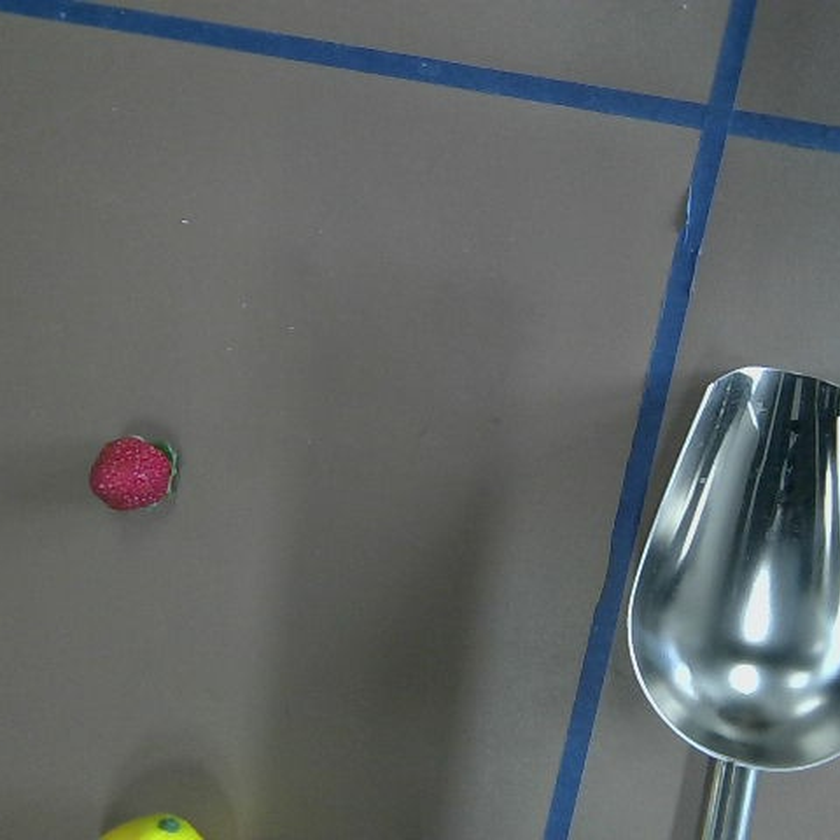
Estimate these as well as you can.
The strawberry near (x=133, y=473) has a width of 3cm.
